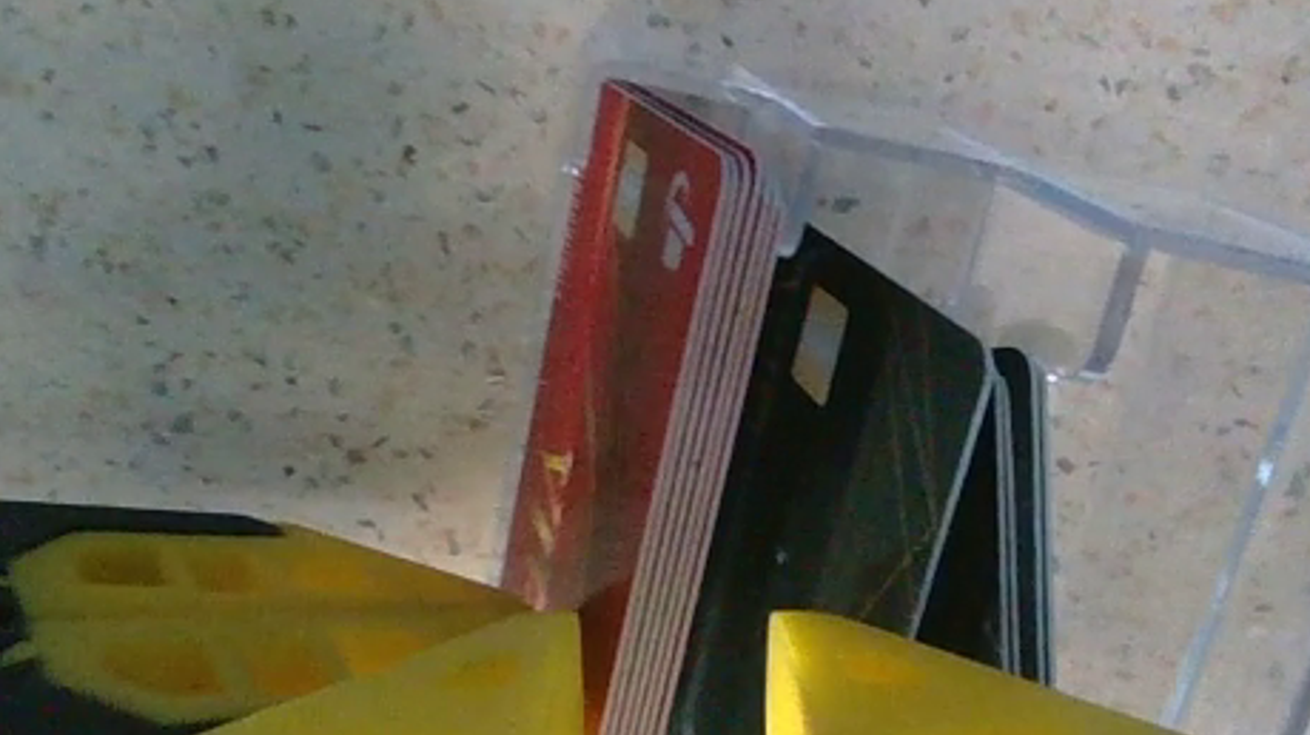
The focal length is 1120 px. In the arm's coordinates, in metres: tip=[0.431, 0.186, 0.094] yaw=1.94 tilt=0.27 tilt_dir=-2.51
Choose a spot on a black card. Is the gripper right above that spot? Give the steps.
Black card: pixel (870, 388)
Going straight down, the gripper lands at: (688, 526)
Offset right in the image ≈ 0.018 m
Offset up in the image ≈ 0.018 m
Image right, in the arm's axes = (cos(yaw), sin(yaw)) = (cos(1.94), sin(1.94)) = (-0.361, 0.933)
Image up, in the arm's axes = (-sin(yaw), cos(yaw)) = (-0.933, -0.361)
Move = offset right · image right + offset up · image up = 0.018 · (-0.361, 0.933) + 0.018 · (-0.933, -0.361) = (-0.023, 0.010) m
Target = tip + move = (0.431, 0.186) + (-0.023, 0.010) = (0.408, 0.196) m
Length of the move = √((-0.023)² + 0.010²) = 0.025 m
Lined up (within 0.02 m)? 0.025 ≥ 0.02, so no
